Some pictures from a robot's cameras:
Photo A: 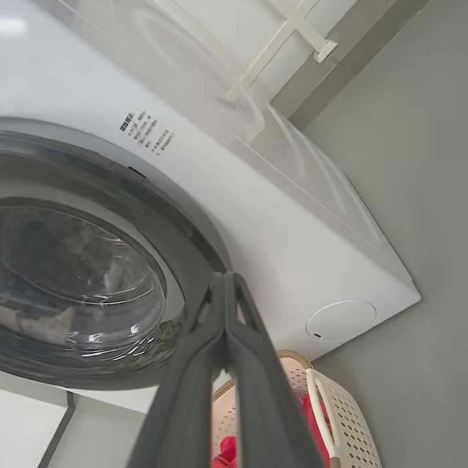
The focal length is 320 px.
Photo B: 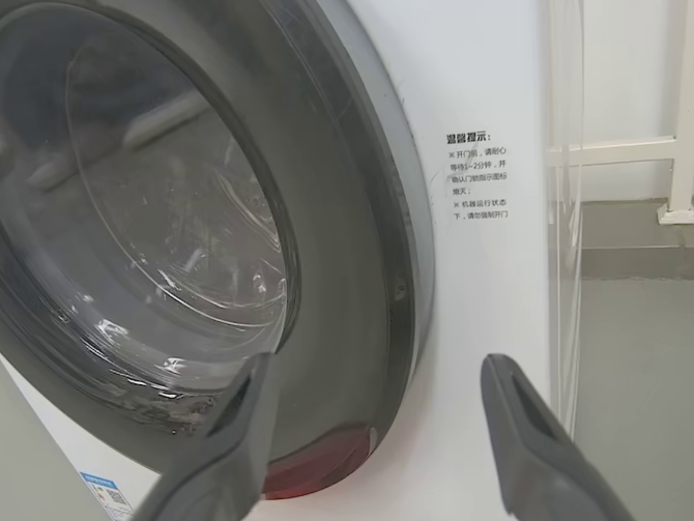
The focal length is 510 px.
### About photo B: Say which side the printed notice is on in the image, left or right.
right

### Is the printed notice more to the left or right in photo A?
left

